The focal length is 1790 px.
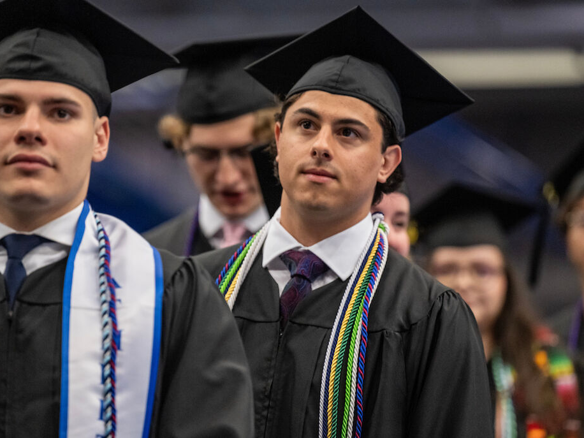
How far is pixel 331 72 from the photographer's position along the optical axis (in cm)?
520

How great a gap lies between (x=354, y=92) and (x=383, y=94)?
0.16 metres

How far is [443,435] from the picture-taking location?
4.79 meters

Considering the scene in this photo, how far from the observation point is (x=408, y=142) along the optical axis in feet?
67.1

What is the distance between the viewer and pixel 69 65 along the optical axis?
4.41 m

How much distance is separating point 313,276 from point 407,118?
938 millimetres

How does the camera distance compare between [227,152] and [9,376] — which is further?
[227,152]

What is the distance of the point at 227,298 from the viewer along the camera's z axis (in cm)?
516

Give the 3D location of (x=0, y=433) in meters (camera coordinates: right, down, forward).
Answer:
(-0.66, 0.49, 4.07)

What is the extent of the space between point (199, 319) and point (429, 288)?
0.99 m

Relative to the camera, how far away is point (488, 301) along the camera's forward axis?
28.4 ft

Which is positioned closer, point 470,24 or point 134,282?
point 134,282

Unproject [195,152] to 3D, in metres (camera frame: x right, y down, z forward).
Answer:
(-0.41, -0.29, 7.66)

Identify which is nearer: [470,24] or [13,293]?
[13,293]

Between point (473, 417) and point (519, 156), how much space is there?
52.4 ft

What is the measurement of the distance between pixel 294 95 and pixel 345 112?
11.6 inches

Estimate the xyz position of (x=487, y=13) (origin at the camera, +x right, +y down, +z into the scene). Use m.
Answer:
(1.84, -1.93, 16.85)

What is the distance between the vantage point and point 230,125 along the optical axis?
767 centimetres

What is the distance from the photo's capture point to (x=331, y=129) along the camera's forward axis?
198 inches

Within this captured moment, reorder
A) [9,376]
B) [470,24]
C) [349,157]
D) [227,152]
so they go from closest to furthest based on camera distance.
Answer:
[9,376], [349,157], [227,152], [470,24]

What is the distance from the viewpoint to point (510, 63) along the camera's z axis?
18.3 m

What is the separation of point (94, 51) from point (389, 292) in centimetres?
109

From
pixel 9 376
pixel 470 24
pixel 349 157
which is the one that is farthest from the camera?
pixel 470 24
